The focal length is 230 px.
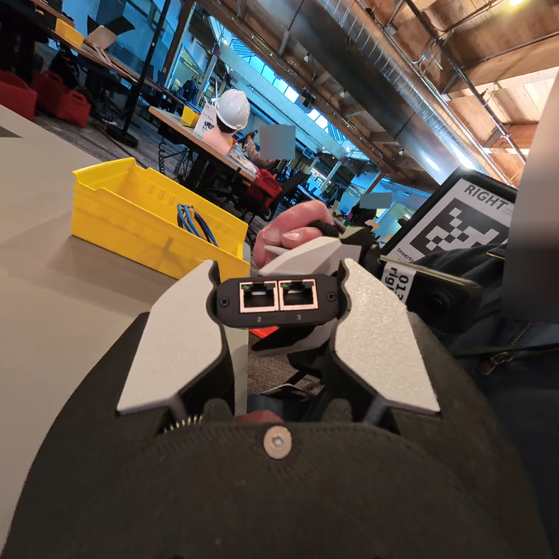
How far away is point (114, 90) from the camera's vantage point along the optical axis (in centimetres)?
335.1

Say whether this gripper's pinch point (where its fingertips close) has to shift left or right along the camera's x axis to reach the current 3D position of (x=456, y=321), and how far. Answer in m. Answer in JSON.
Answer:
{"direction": "right", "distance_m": 0.137}

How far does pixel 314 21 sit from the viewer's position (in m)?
3.105

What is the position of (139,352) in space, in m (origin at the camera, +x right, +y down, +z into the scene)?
(-0.044, 0.023, 0.073)

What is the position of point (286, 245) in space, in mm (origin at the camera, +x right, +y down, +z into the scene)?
(6, -25, 176)

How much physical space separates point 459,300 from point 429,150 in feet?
16.788

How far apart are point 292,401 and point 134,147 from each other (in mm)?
3969

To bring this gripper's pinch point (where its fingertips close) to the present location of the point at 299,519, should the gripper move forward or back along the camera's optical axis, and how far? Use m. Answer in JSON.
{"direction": "back", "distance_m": 0.103}

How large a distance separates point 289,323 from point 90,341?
0.276 m

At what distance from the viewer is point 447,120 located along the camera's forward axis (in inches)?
137.14

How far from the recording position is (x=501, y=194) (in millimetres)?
537

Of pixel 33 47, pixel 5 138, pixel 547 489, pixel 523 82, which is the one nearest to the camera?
pixel 547 489

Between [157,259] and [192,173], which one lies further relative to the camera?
[192,173]

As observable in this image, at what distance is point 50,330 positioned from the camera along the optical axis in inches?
9.85

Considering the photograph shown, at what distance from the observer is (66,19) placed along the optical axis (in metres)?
1.931

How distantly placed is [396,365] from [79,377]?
0.294 meters

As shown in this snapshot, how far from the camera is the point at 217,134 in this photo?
161.3 centimetres

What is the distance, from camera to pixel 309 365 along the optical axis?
1.126 feet

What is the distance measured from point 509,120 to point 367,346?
17.809 ft

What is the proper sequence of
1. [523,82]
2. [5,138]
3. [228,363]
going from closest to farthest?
1. [228,363]
2. [5,138]
3. [523,82]

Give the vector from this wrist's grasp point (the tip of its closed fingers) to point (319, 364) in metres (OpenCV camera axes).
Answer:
(0.058, 0.135, 0.200)

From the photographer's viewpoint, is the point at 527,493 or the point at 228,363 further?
the point at 228,363

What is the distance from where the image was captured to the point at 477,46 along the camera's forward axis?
2922 millimetres

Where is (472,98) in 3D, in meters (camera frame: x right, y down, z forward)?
(2.856, -2.671, 3.462)

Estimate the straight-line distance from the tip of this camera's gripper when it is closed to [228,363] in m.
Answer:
0.079

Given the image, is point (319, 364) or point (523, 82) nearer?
point (319, 364)

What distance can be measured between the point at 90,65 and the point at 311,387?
381.0 cm
